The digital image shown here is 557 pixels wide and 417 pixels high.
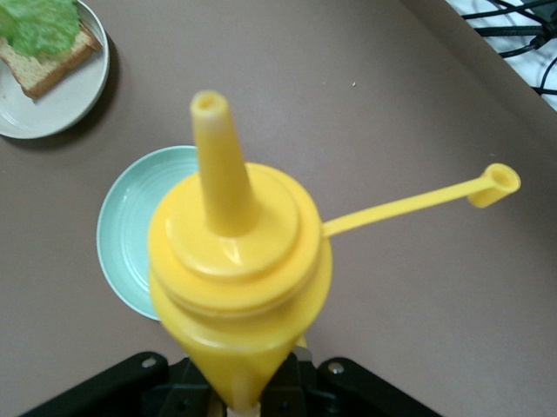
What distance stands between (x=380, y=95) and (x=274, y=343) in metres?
0.376

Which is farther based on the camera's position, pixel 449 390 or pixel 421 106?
pixel 421 106

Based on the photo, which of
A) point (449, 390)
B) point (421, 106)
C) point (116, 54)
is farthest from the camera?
point (116, 54)

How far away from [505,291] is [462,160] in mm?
149

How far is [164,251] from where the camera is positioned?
0.078 metres

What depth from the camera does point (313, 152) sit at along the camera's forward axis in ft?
1.305

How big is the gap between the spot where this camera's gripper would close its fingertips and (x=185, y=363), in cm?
5.1

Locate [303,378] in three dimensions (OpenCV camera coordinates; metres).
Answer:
(0.007, 0.056, 0.111)

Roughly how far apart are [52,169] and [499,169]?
48.7cm

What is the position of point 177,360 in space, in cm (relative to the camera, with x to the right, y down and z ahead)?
(-11.9, 17.3, 38.5)

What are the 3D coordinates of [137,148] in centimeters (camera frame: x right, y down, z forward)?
(-18.0, -7.7, 42.2)

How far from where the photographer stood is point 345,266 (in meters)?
0.377

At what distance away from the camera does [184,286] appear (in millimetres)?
72

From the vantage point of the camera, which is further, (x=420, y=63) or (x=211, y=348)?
(x=420, y=63)

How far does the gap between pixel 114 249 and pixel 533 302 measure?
1.531 feet

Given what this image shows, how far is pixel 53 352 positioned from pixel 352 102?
46.8 centimetres

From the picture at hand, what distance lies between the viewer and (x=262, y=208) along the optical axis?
0.081 m

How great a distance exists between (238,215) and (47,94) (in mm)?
496

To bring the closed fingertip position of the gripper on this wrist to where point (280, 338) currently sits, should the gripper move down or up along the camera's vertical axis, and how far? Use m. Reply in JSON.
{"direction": "up", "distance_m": 0.027}

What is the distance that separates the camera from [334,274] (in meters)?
0.377

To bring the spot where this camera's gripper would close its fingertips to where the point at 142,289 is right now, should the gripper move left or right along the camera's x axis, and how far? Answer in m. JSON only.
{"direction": "left", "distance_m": 0.149}

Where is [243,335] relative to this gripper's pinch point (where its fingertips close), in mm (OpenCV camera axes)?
(2, -30, -84)

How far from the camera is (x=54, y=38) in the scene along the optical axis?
0.412 metres

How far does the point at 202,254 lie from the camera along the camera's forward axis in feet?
0.241

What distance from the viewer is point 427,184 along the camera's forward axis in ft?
1.242

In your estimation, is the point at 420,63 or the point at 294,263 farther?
the point at 420,63

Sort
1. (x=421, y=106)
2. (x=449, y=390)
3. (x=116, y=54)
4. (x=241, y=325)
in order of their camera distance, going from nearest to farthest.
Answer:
(x=241, y=325) < (x=449, y=390) < (x=421, y=106) < (x=116, y=54)
